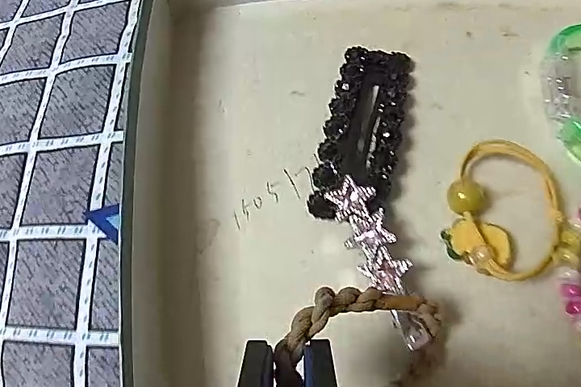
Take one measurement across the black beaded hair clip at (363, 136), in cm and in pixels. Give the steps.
Actual span ≈ 3.0 cm
Edge pixels: (322, 127), (400, 144)
Apparent span = sqrt((400 - 322)^2 + (144 - 127)^2) = 80 px
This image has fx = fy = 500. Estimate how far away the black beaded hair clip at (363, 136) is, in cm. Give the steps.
Distance = focal length * actual span / apparent span = 500 * 3.0 / 80 = 18.8 cm
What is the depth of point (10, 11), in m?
0.245
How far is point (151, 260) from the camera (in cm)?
16.9
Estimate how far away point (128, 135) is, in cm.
16.7
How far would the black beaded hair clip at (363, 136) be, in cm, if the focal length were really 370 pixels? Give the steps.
Distance = focal length * actual span / apparent span = 370 * 3.0 / 80 = 13.9 cm
